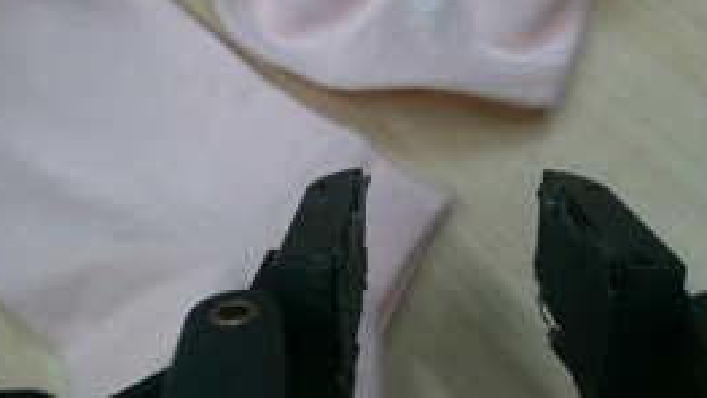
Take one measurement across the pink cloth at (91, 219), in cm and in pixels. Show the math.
True size ≈ 8.0 cm
Opposite edges: (22, 317), (218, 44)
Apparent size = √((218 − 22)² + (317 − 44)²) = 336 px
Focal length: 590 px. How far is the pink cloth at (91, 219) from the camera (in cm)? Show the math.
Distance = focal length × true size / apparent size = 590 × 8.0 / 336 = 14.0 cm
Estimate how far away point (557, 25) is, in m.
0.142
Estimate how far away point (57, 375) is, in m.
0.130
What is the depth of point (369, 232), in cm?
13.6
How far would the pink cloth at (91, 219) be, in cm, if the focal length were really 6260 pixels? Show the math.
Distance = focal length × true size / apparent size = 6260 × 8.0 / 336 = 149.0 cm
